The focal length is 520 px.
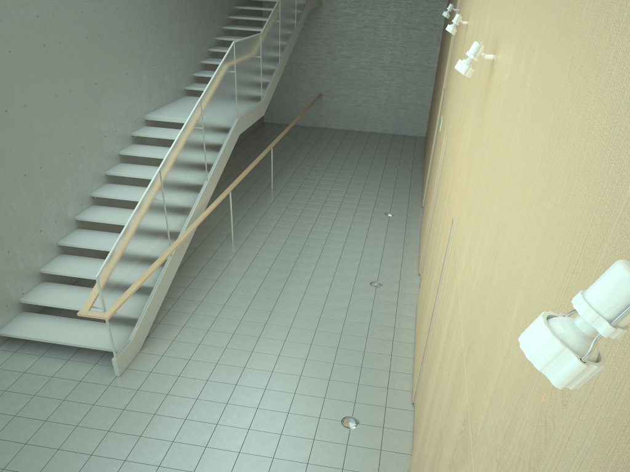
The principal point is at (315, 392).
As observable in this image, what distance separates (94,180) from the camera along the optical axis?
289 inches

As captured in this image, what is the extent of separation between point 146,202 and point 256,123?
10.5m

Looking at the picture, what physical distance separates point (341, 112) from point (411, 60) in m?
2.24

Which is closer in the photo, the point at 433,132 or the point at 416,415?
the point at 416,415

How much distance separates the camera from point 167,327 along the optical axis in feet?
21.2

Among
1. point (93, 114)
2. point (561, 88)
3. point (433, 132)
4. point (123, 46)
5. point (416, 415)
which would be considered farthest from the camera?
point (433, 132)

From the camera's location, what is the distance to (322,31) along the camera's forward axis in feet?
44.9

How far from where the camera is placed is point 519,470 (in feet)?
4.69

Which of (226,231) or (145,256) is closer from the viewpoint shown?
(145,256)

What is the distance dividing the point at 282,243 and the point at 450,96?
10.6 feet

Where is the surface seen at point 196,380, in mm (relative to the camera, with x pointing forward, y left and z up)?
(5667, 1284, 132)

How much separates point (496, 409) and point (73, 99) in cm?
716

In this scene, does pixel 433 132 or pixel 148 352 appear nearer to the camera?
pixel 148 352

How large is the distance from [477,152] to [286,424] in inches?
116

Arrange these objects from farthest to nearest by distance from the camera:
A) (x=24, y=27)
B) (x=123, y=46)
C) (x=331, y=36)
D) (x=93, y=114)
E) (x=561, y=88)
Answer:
1. (x=331, y=36)
2. (x=123, y=46)
3. (x=93, y=114)
4. (x=24, y=27)
5. (x=561, y=88)

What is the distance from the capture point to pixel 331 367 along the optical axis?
596 cm

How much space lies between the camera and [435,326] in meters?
4.52

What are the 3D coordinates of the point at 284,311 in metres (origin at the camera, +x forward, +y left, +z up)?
(6.89, 0.40, 1.07)

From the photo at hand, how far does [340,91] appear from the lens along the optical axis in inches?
570

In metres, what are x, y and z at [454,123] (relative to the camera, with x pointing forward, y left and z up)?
(5.37, -1.43, 2.76)

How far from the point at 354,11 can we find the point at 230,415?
1292 centimetres

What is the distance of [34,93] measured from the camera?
19.5 ft

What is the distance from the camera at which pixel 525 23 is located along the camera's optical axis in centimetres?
231
